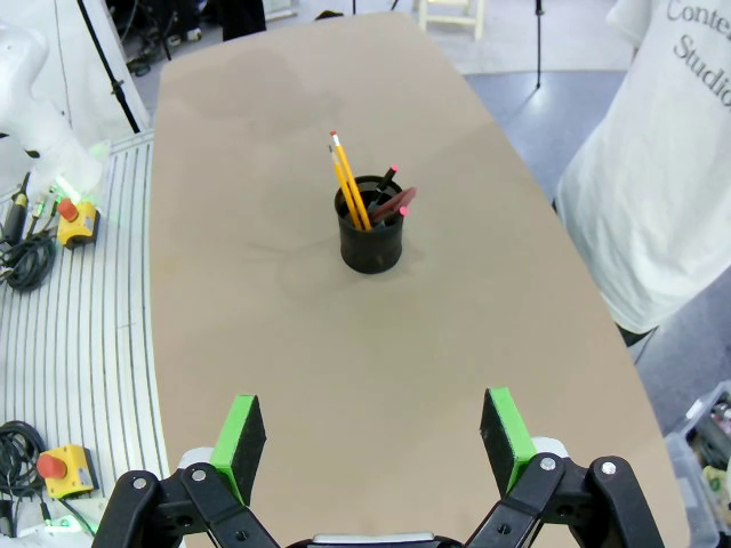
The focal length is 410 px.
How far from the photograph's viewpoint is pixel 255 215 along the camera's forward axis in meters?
0.586

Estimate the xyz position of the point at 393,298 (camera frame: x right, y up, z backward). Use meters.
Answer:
(0.035, -0.019, -0.521)

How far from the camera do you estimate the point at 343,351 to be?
0.491m

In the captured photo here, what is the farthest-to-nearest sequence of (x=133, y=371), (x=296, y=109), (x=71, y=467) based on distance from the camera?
(x=296, y=109), (x=133, y=371), (x=71, y=467)

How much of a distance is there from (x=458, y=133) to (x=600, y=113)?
6.757 feet

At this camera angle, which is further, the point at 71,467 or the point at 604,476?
the point at 71,467

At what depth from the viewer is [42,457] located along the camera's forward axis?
44.2 cm

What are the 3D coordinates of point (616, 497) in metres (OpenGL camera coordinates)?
(0.058, -0.049, -0.074)

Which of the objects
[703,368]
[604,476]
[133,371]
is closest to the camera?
[604,476]

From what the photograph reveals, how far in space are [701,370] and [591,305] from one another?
144.8 centimetres

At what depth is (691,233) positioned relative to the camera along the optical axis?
44.7 centimetres

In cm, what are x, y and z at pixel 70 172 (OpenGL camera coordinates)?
(-63.7, 23.9, -71.4)

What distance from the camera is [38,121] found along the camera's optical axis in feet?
1.937

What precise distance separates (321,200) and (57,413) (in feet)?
1.981

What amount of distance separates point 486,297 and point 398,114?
1.190 feet

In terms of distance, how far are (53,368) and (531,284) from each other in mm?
828

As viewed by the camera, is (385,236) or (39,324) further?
(39,324)

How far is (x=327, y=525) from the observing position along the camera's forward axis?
398 millimetres

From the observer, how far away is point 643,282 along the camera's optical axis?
54.2cm

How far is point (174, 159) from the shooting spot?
0.648m

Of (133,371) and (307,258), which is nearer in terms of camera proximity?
(307,258)

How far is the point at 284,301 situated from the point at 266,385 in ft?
0.359

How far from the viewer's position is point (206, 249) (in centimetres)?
56.1
